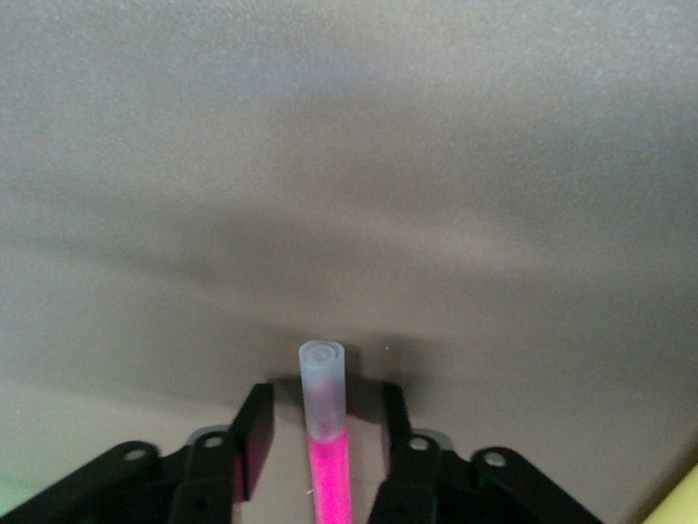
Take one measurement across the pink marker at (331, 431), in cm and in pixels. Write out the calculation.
Actual size: about 1.4 cm
Endpoints: (308, 433), (346, 431)
Apparent size = sqrt((346 - 308)^2 + (433 - 431)^2) = 38 px
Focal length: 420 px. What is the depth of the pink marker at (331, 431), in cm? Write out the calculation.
Distance = focal length * actual size / apparent size = 420 * 1.4 / 38 = 15.5 cm
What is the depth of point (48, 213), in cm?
13.4
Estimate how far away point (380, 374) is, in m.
0.149
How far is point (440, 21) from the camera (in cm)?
9.9
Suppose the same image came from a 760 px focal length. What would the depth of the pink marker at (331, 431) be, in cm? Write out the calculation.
Distance = focal length * actual size / apparent size = 760 * 1.4 / 38 = 28.0 cm
